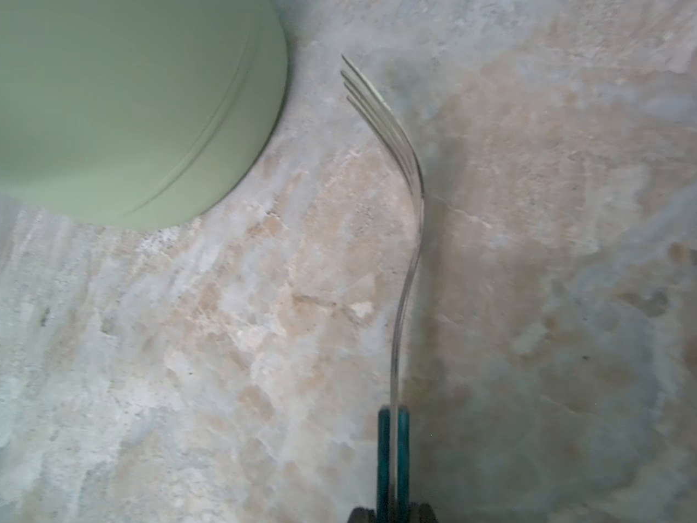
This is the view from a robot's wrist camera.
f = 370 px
farther item, the spot at pixel [661, 172] vs the spot at pixel [204, 159]: spot at pixel [204, 159]
depth excess of the spot at pixel [21, 344] over the spot at pixel [138, 443] (centimetres): 5.9
the spot at pixel [648, 470] camera range (centimetres): 7.5
the spot at pixel [619, 286] depth value (centimetres): 8.6
true distance the spot at pixel [619, 286] to the spot at pixel [21, 344] (centimetres): 27.3
depth to the spot at pixel [86, 293] (centimetres): 18.9
